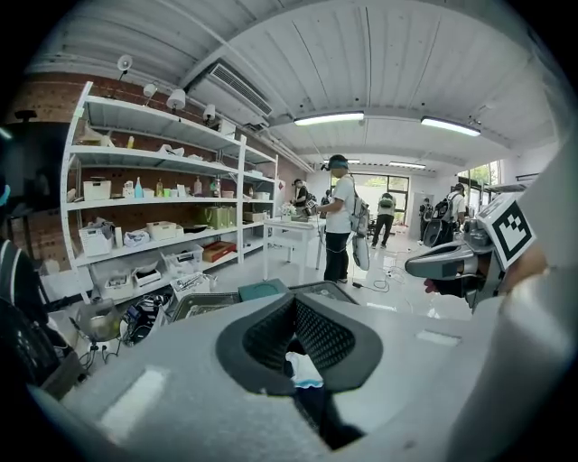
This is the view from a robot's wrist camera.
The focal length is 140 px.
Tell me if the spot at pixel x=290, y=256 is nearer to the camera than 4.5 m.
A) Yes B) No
A

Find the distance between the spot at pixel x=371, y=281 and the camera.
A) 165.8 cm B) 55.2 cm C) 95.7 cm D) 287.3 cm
A

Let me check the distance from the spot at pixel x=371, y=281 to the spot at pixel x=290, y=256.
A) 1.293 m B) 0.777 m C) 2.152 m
A

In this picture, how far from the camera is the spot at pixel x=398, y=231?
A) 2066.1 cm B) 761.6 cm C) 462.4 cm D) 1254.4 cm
C

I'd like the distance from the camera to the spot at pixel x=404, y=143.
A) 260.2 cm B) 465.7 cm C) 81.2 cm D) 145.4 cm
A

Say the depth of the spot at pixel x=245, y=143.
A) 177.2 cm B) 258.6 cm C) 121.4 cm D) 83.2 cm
A

